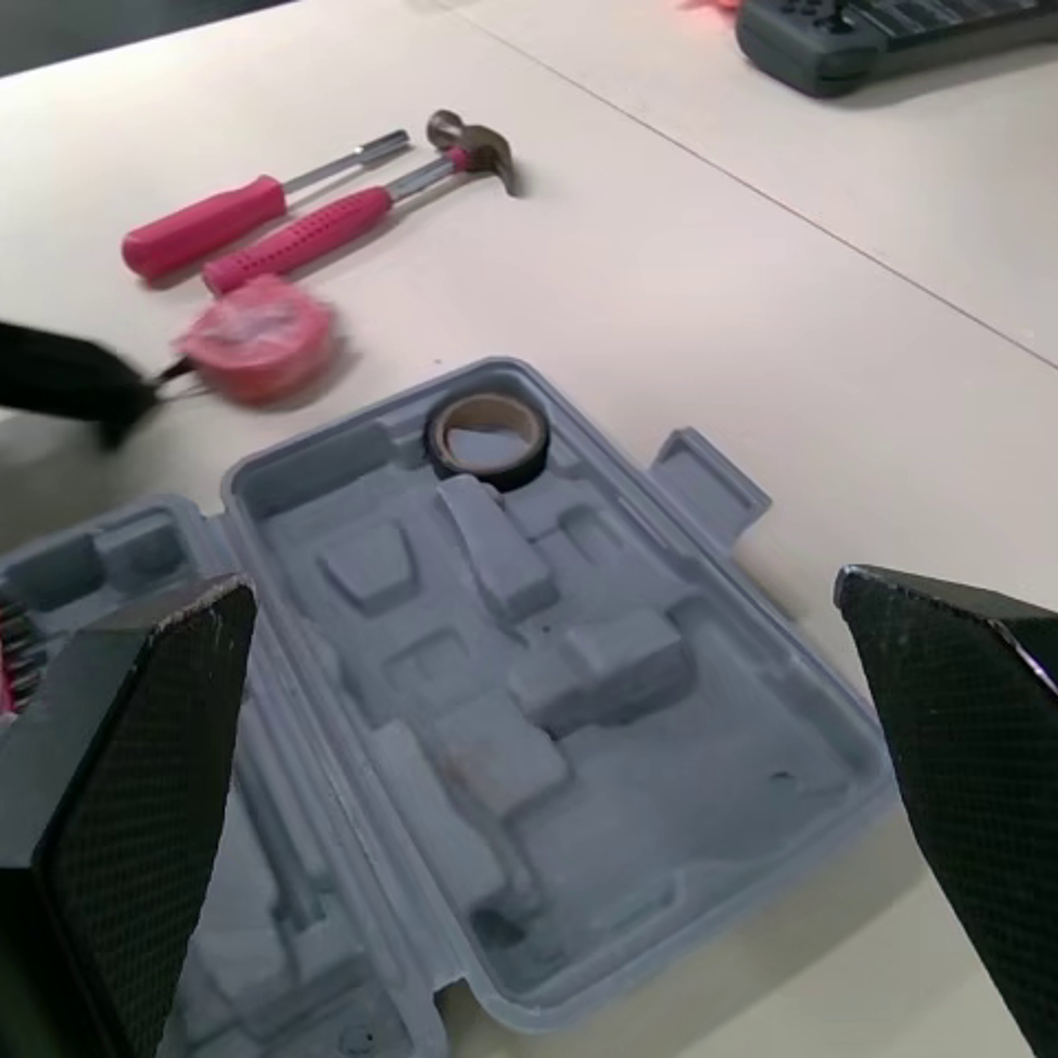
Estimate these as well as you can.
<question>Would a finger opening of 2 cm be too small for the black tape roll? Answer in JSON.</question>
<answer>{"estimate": true}</answer>
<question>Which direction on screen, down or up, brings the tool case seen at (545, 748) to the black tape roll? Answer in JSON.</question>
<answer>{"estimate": "up"}</answer>
